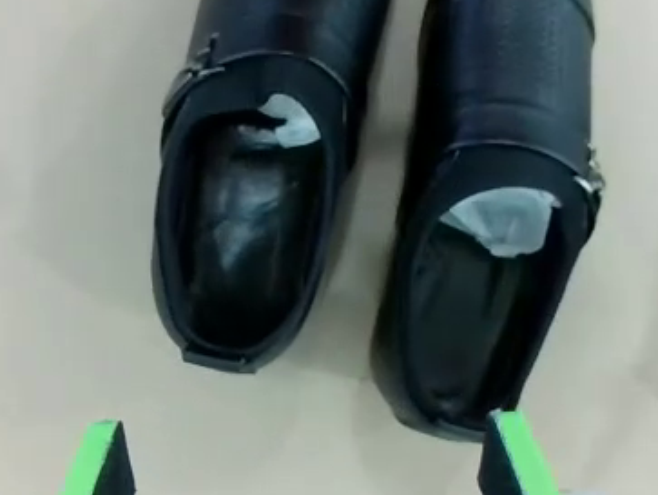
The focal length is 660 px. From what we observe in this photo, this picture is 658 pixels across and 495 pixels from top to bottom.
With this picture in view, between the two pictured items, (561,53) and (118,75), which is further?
(118,75)

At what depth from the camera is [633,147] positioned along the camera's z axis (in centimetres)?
33.1

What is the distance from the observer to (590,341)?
345 mm

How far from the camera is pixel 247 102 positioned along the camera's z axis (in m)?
0.230

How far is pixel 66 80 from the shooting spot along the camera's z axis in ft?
1.032

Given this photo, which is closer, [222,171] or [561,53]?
[222,171]

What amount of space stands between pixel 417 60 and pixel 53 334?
239 mm

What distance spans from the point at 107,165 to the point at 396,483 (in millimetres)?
232

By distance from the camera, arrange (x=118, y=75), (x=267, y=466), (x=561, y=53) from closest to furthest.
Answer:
(x=561, y=53) < (x=118, y=75) < (x=267, y=466)

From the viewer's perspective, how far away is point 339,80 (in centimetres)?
23.9

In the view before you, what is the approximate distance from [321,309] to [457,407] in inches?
3.79

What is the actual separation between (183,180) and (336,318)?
0.127 meters

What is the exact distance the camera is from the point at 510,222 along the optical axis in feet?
0.930

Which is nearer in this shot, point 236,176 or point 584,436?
point 236,176

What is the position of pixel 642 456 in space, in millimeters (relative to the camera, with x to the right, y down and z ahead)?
(192, 126, 357)

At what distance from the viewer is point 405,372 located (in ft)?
0.825

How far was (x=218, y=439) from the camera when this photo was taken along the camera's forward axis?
1.128ft

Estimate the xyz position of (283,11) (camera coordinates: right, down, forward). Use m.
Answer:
(-0.017, -0.092, 0.245)

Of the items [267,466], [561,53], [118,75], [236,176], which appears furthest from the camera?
[267,466]

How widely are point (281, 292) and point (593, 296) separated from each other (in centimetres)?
18.9

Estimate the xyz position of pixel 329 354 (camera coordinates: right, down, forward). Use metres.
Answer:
(0.000, 0.056, 0.339)

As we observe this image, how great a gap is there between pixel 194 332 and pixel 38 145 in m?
0.153

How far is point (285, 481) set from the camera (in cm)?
34.9
